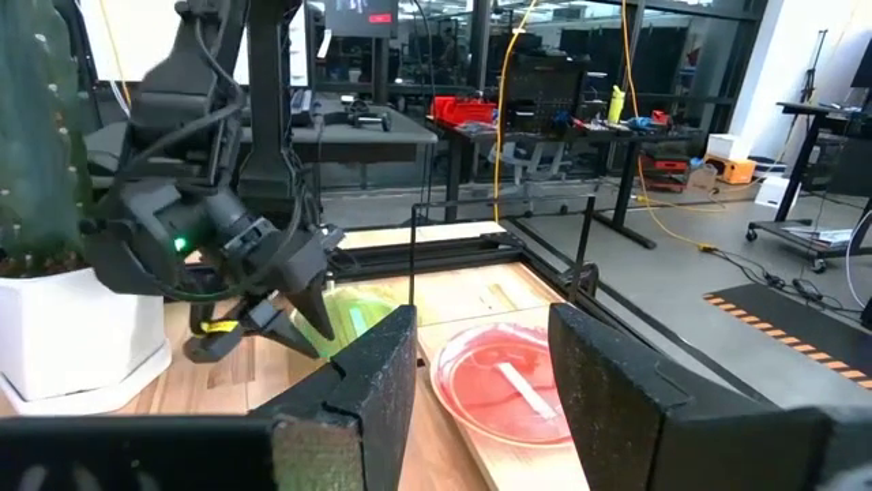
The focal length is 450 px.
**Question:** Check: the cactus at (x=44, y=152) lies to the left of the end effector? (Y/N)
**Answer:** Y

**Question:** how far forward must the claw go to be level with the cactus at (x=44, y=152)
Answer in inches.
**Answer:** 8.9

